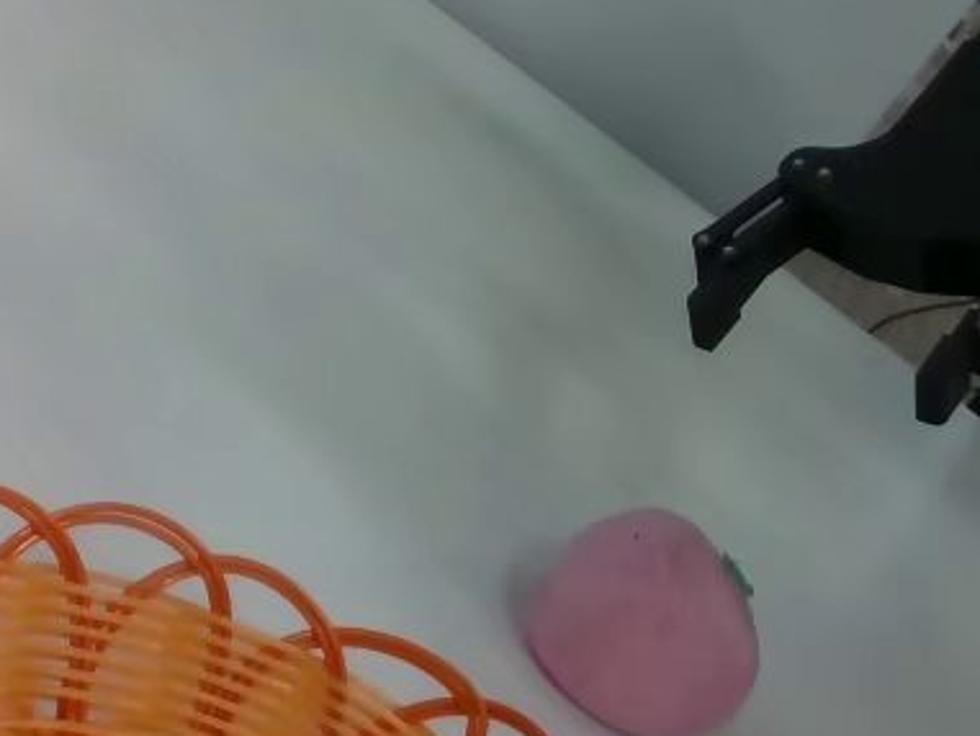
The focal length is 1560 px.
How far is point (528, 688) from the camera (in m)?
0.408
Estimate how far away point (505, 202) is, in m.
0.693
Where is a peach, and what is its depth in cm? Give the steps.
Pixel: (641, 624)
Opposite edges: (579, 534), (716, 727)
Apparent size = sqrt((716 - 579)**2 + (727 - 534)**2) = 237 px
True size ~ 6.0 cm
Distance from the camera = focal length * true size / apparent size = 1560 * 6.0 / 237 = 39.5 cm
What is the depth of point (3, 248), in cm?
43.6
